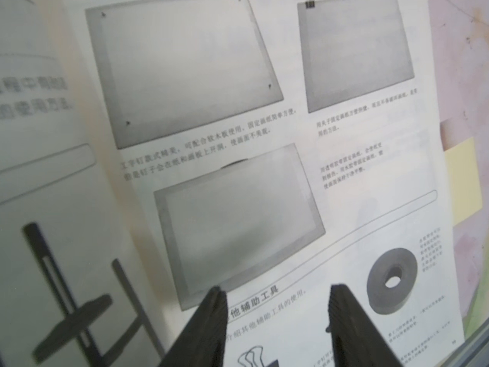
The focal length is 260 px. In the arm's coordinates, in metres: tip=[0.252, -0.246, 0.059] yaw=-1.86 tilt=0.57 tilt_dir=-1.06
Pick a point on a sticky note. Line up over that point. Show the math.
Sticky note: at (460, 155)
Where the gripper would land: (253, 262)
Error right in the image ~ 0.164 m
Error up in the image ~ 0.042 m
Image right, in the arm's axes = (cos(yaw), sin(yaw)) = (cos(-1.86), sin(-1.86)) = (-0.285, -0.958)
Image up, in the arm's axes = (-sin(yaw), cos(yaw)) = (0.958, -0.285)
Move = error right * image right + error up * image up = 0.164 * (-0.285, -0.958) + 0.042 * (0.958, -0.285) = (-0.007, -0.169) m
New position = tip + move = (0.252, -0.246) + (-0.007, -0.169) = (0.245, -0.415) m
Distance to move = sqrt((-0.007)**2 + (-0.169)**2) = 0.169 m
Lined up to begin with (within 0.02 m)? 0.169 >= 0.02, so no
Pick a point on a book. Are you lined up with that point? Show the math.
Book: at (176, 108)
Where the gripper would land: (253, 262)
Error right in the image ~ -0.031 m
Error up in the image ~ 0.067 m
Image right, in the arm's axes = (cos(yaw), sin(yaw)) = (cos(-1.86), sin(-1.86)) = (-0.285, -0.958)
Image up, in the arm's axes = (-sin(yaw), cos(yaw)) = (0.958, -0.285)
Move = error right * image right + error up * image up = -0.031 * (-0.285, -0.958) + 0.067 * (0.958, -0.285) = (0.073, 0.011) m
New position = tip + move = (0.252, -0.246) + (0.073, 0.011) = (0.325, -0.235) m
Distance to move = sqrt(0.073**2 + 0.011**2) = 0.074 m
Lined up (within 0.02 m)? 0.074 >= 0.02, so no
